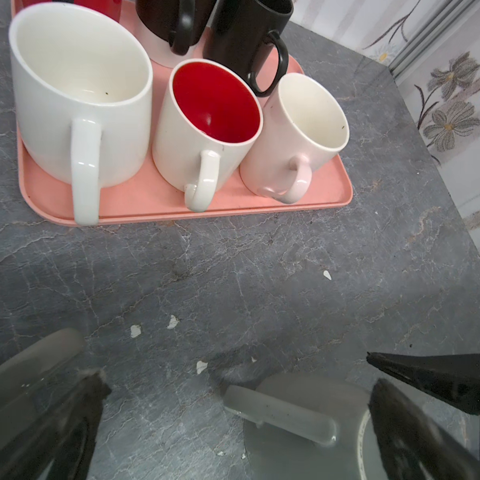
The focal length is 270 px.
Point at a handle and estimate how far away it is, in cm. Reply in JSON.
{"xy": [199, 194], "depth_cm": 21.1}
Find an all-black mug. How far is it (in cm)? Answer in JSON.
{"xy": [250, 22], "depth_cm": 29.8}
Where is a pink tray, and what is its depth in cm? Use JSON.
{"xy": [141, 201], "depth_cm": 24.5}
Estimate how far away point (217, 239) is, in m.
0.271
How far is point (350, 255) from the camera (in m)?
0.353
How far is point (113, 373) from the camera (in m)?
0.192
